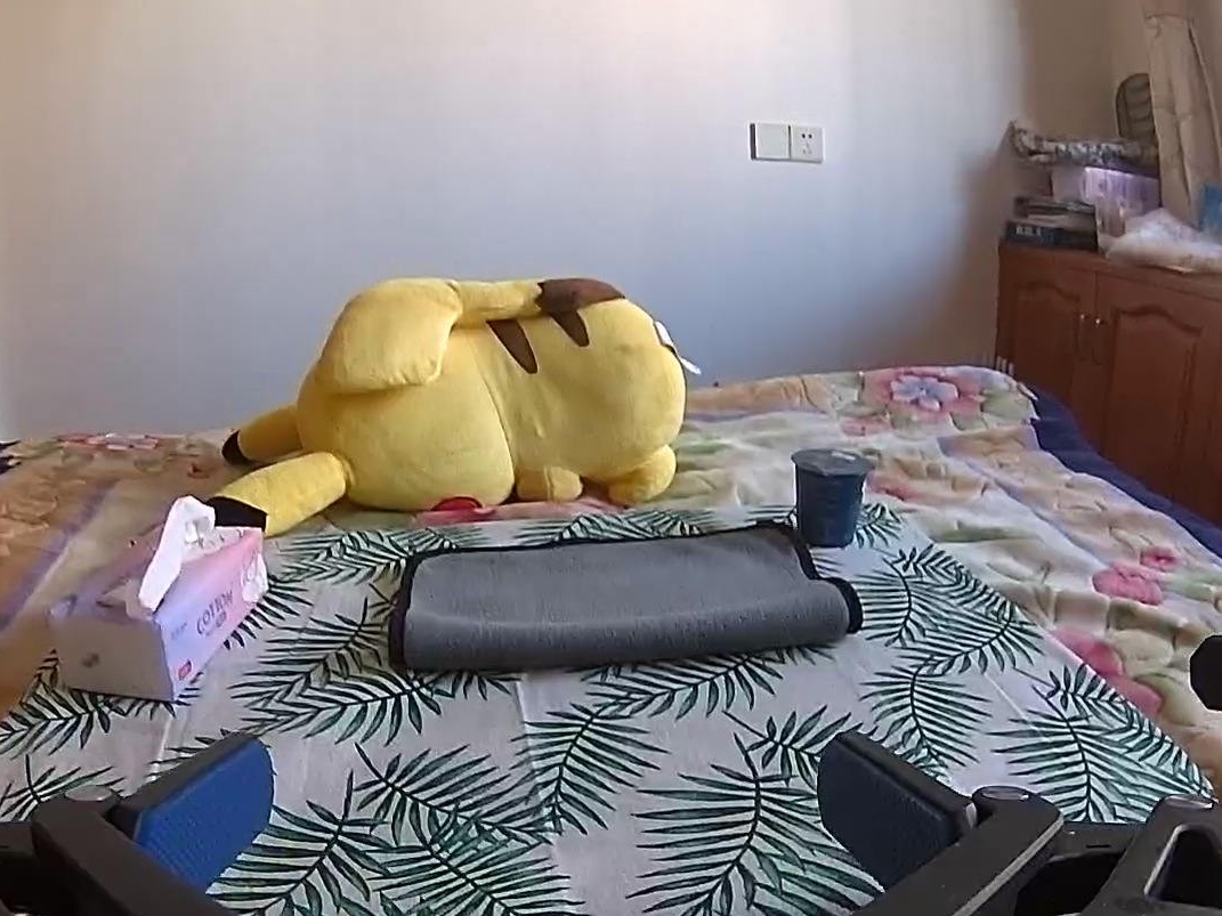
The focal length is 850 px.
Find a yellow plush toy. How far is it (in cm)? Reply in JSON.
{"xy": [499, 411], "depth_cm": 80.7}
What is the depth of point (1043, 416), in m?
1.049
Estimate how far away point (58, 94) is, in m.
1.461
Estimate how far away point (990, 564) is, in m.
0.678
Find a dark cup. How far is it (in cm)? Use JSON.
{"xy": [830, 496], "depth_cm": 64.9}
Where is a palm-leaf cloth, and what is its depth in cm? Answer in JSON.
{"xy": [544, 781], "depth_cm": 40.1}
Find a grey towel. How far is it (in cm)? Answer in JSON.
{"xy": [618, 605], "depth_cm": 56.1}
